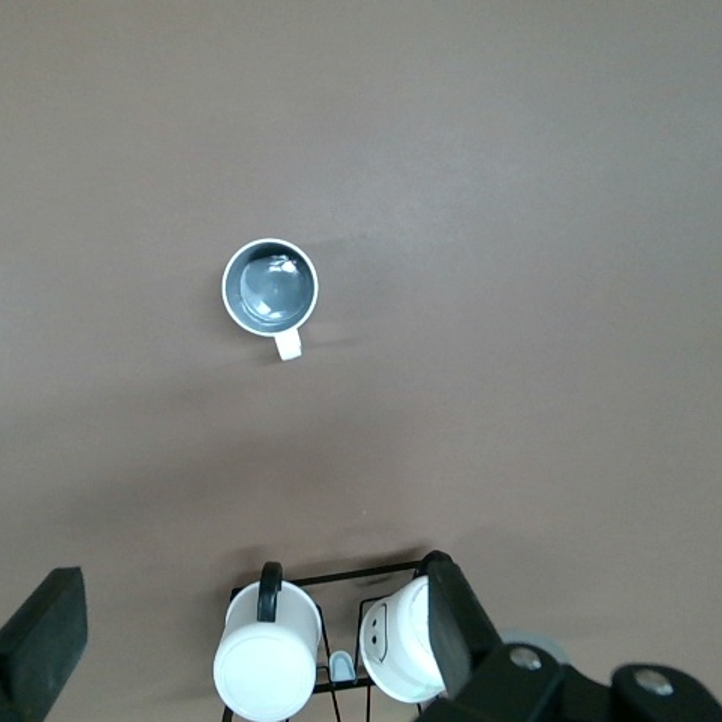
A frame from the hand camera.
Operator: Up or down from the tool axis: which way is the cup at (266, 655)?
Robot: Down.
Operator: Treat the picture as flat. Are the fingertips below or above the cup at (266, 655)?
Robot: Above.
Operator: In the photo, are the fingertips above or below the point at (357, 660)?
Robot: Above.
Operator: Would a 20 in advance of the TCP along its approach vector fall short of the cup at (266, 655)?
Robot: No.
